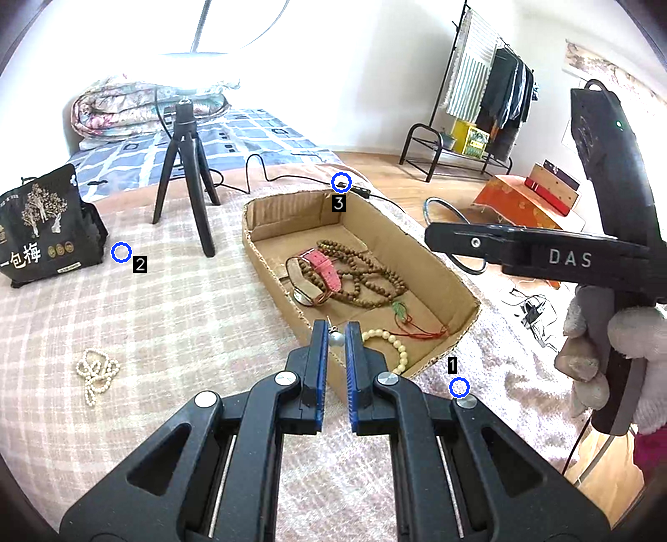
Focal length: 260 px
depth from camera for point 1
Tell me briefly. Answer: The depth is 226mm.
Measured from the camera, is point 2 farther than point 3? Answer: No
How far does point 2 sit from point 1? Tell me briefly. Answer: roughly 457mm
